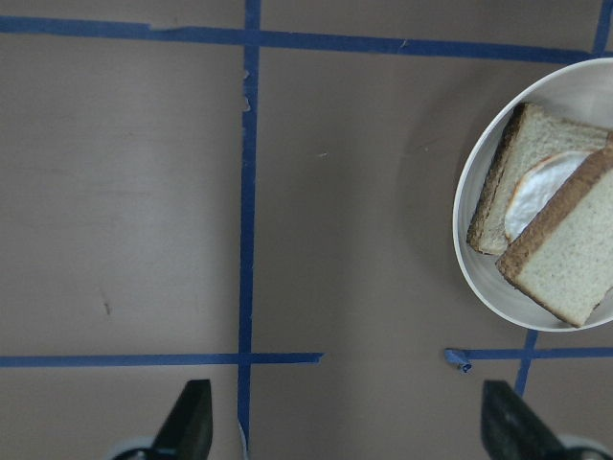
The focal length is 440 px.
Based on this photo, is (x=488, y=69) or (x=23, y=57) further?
(x=488, y=69)

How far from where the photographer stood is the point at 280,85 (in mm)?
297

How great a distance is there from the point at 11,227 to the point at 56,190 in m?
0.043

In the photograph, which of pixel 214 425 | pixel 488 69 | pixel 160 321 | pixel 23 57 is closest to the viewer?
pixel 23 57

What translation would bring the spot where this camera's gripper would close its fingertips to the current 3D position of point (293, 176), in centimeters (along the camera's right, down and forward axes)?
(-2.4, -9.7, 15.6)

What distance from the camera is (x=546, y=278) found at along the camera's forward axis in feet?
0.986

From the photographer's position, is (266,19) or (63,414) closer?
(266,19)

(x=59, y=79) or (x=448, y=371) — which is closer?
(x=59, y=79)

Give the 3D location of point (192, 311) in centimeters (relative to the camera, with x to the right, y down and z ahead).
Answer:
(-8.9, 6.1, 34.0)

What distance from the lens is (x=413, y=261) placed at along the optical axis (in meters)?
0.345

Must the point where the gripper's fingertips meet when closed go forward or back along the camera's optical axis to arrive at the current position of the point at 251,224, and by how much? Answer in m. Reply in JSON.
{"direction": "forward", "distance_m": 0.164}

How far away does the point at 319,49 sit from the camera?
29.2 cm

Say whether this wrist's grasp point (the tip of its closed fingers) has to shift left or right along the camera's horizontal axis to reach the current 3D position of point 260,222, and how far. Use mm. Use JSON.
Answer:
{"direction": "left", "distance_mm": 48}

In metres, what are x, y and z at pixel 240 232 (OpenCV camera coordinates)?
(-0.050, 0.000, 0.325)

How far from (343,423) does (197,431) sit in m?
0.285

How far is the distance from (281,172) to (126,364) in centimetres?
19.4

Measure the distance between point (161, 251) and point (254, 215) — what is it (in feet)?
0.239

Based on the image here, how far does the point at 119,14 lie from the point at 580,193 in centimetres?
31.0

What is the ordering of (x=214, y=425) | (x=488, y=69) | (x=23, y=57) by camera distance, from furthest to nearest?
(x=214, y=425) > (x=488, y=69) > (x=23, y=57)

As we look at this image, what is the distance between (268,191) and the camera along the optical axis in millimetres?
318

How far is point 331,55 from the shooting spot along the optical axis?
0.294 metres

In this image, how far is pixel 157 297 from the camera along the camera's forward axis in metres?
0.334

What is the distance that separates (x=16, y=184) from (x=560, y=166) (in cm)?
37.3

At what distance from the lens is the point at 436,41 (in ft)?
0.976

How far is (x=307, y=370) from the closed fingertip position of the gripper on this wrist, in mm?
214

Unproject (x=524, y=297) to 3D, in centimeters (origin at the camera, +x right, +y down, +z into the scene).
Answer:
(17.0, 5.2, 35.0)

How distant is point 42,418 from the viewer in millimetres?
356
